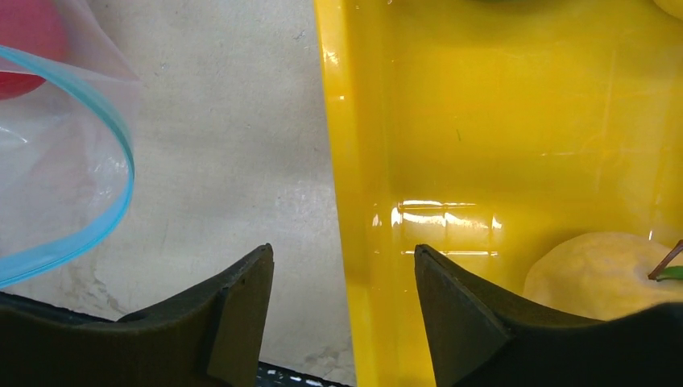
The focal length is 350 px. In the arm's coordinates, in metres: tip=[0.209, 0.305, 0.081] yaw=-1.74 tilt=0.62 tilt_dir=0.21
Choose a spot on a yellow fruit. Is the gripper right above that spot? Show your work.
Yellow fruit: pixel (595, 274)
Spot straight below the gripper: (346, 256)
Offset right in the picture ≈ 0.104 m
Offset up in the picture ≈ -0.005 m
Picture right, in the arm's axes = (cos(yaw), sin(yaw)) = (cos(-1.74), sin(-1.74)) = (-0.168, -0.986)
Picture up, in the arm's axes = (-sin(yaw), cos(yaw)) = (0.986, -0.168)
Move = offset right × picture right + offset up × picture up = 0.104 × (-0.168, -0.986) + (-0.005) × (0.986, -0.168) = (-0.022, -0.102) m
Target = tip + move = (0.209, 0.305) + (-0.022, -0.102) = (0.187, 0.203) m
Distance to move = √((-0.022)² + (-0.102)²) = 0.104 m
Lined up (within 0.02 m)? 0.104 ≥ 0.02, so no
